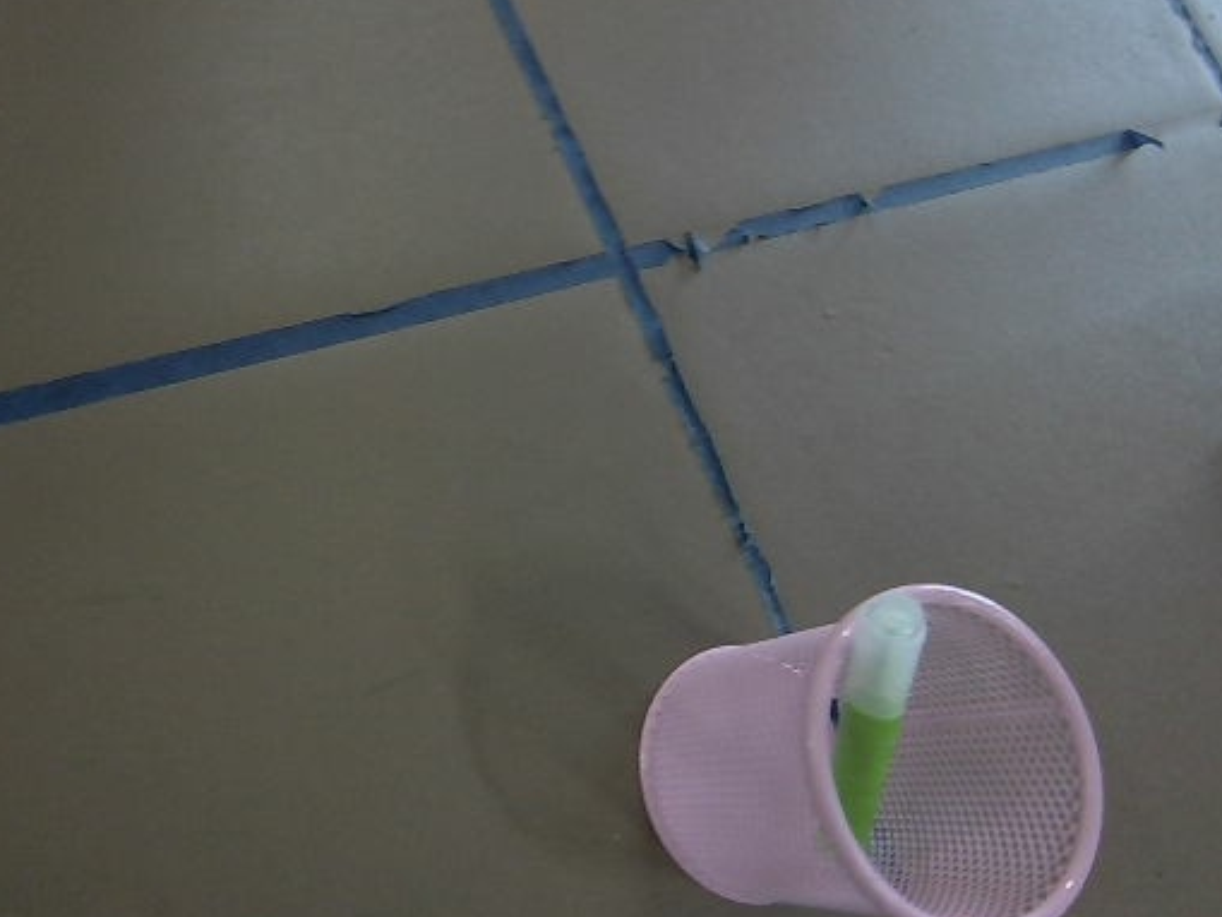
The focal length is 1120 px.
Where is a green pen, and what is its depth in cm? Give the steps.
Location: (889, 637)
Edge pixels: (837, 708), (900, 724)
Apparent span = sqrt((900 - 837)^2 + (724 - 708)^2) = 65 px
True span ≈ 1.7 cm
Depth = focal length * true span / apparent span = 1120 * 1.7 / 65 = 29.3 cm
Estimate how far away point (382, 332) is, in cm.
37.8
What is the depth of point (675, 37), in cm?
46.2
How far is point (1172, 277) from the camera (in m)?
0.522
